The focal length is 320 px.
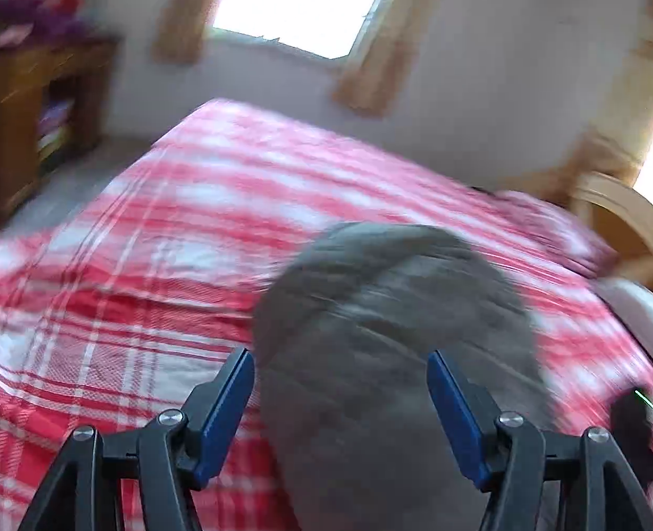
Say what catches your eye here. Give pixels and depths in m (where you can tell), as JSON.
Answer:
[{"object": "wooden shelf", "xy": [21, 117]}, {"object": "red plaid bed", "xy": [125, 275], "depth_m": 0.292}, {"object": "grey puffer jacket", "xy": [398, 328]}, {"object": "wooden headboard", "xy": [652, 243]}]

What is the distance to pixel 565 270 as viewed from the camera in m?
1.017

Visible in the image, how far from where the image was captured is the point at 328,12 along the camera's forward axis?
1.656m

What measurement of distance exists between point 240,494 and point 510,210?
1.587 meters

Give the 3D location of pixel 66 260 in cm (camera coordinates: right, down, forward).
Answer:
(-28.6, -0.6, 27.0)

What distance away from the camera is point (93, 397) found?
7.18 inches

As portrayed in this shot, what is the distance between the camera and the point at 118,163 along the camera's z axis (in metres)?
1.609

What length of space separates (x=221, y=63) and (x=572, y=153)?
85.29 inches

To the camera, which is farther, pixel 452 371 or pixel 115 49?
pixel 115 49

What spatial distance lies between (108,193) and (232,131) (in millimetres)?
532

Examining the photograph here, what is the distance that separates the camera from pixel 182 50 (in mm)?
1475

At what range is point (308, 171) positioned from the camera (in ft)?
2.499

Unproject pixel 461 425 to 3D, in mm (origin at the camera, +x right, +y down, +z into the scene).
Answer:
(39, 47, 80)

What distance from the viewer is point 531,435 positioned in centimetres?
6.3

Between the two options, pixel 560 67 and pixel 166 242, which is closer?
pixel 166 242

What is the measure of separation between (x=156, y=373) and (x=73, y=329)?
0.095 metres

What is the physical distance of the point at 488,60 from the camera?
1863mm

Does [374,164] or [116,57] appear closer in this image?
[374,164]
